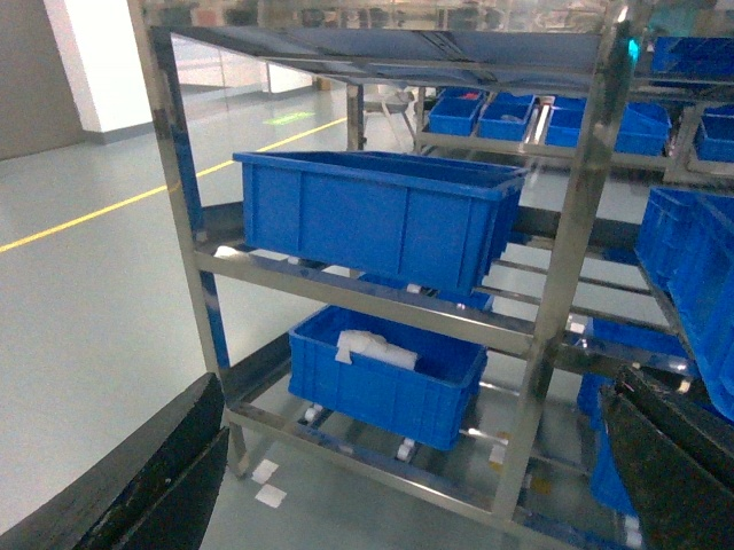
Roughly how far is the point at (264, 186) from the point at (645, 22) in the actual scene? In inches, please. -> 23.5
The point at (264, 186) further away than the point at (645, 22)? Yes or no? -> Yes
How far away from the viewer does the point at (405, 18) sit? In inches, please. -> 20.8
